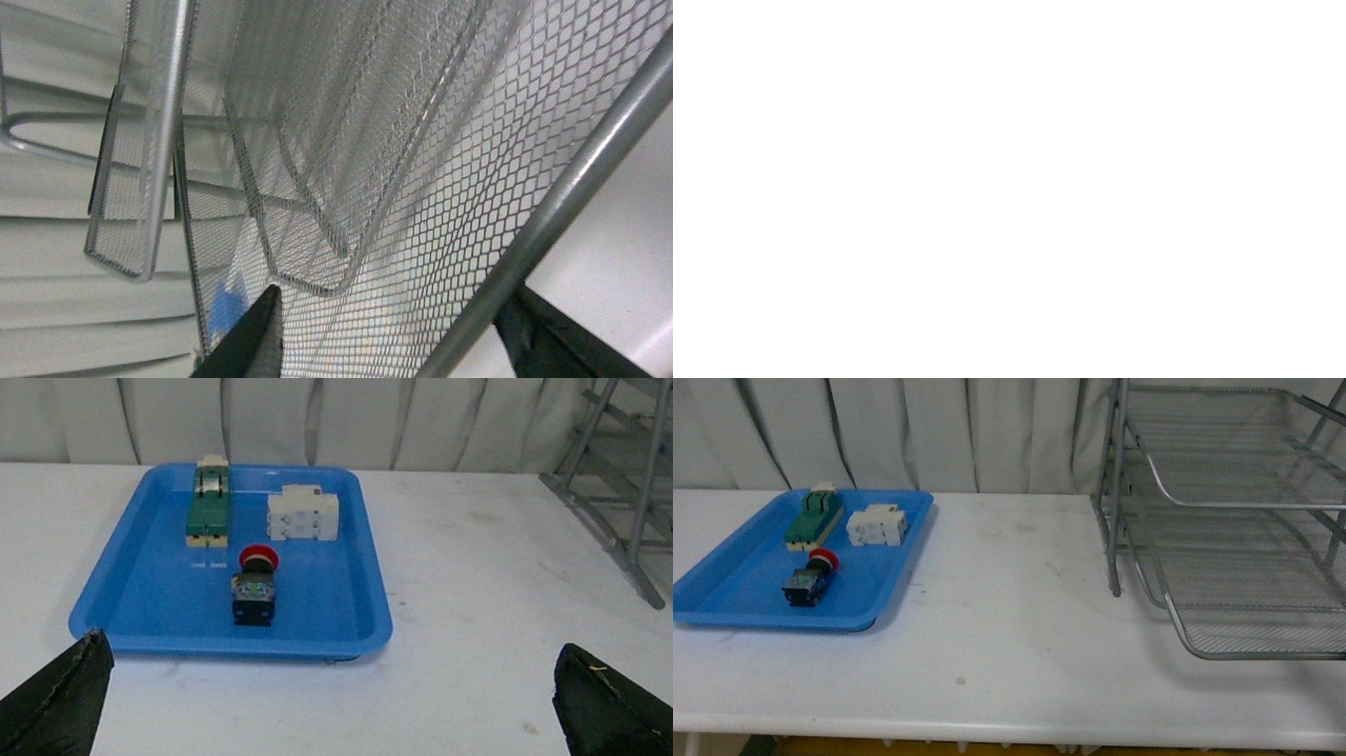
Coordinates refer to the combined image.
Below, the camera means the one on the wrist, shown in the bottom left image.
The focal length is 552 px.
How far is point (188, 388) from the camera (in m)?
0.680
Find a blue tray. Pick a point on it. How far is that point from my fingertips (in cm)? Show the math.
Where the fingertips would meet: at (321, 639), depth ≈ 10.2 cm
Blue tray: at (135, 598), depth ≈ 51.3 cm
Ahead = object depth − fingertip depth = 51.3 − 10.2 = 41.1 cm
Right of the fingertips ≈ -13.8 cm
Down from the fingertips ≈ 4.9 cm
Distance = √(ahead² + right² + down²) = √(41.1² + (-13.8)² + 4.9²) = 43.6 cm
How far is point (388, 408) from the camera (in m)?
0.697
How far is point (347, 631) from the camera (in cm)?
48.0
